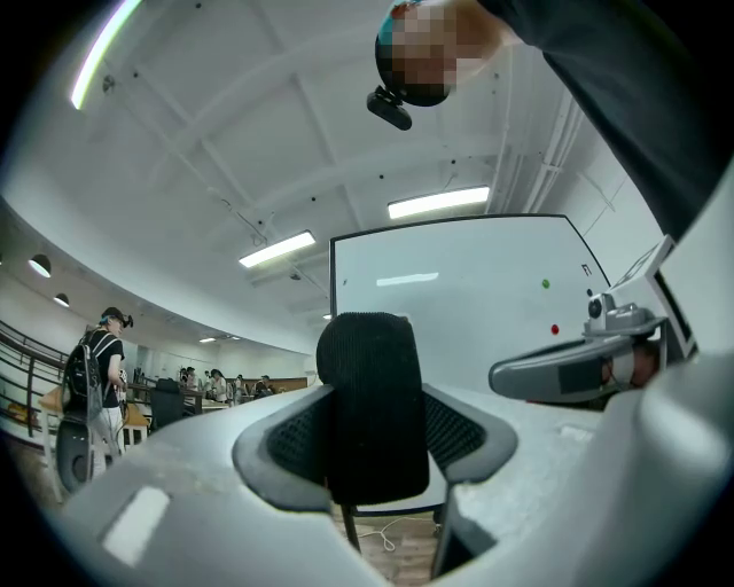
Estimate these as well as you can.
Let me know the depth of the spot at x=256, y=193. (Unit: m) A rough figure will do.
2.13 metres
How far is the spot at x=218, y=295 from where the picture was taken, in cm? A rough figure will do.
307 centimetres
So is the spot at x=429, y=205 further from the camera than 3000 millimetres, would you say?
Nope
